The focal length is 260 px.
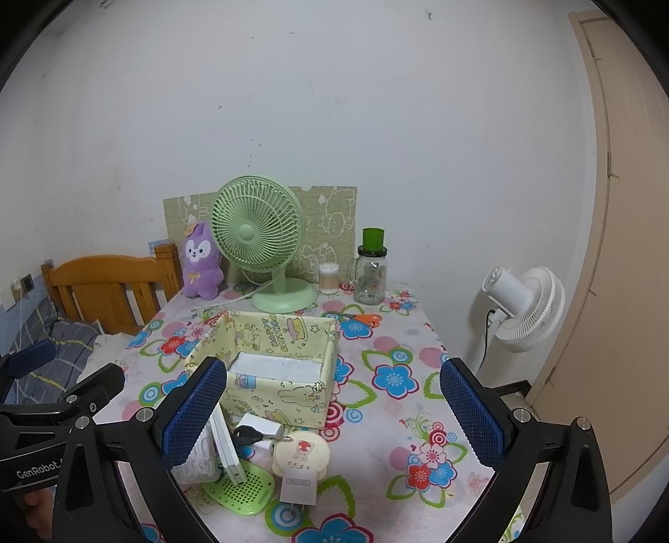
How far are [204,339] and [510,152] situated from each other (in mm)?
970

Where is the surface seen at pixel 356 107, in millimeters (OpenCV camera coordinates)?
(65, -479, 569)

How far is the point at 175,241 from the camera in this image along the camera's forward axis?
70.3cm

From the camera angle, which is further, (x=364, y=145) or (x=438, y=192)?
(x=438, y=192)

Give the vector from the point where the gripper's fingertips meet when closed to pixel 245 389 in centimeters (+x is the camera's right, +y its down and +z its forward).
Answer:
(-10.9, 9.2, 16.1)

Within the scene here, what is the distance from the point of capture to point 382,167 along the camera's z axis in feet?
2.113

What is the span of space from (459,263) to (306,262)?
0.494 meters

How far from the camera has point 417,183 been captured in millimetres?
663

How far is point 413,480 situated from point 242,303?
0.565 meters

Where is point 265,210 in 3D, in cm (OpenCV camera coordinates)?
(-12.8, -14.4, 46.6)

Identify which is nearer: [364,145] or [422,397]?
[422,397]

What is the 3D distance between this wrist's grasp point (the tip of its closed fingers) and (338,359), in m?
0.347

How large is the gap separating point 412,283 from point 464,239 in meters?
0.223

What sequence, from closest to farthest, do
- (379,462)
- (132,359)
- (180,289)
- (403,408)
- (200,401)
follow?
(200,401)
(379,462)
(403,408)
(132,359)
(180,289)

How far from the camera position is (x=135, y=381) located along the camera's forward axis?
360 mm

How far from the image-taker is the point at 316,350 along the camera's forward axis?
1.411 ft

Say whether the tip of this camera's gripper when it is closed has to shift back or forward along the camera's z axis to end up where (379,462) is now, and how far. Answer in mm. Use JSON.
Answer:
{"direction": "forward", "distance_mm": 141}

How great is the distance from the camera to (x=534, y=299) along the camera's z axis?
589mm

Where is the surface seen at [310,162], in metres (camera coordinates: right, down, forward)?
(-0.060, -0.333, 0.634)

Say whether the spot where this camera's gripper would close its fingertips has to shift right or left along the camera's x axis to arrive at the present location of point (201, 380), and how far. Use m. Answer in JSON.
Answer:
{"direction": "left", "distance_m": 0.051}

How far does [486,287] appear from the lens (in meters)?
0.679

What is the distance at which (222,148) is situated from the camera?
599 mm

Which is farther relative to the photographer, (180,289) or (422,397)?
(180,289)

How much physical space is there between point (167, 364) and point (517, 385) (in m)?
1.585

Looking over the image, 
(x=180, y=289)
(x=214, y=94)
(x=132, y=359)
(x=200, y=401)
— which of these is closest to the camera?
(x=200, y=401)

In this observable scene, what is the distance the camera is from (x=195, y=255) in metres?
0.635

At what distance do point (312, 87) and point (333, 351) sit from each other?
2.148 feet
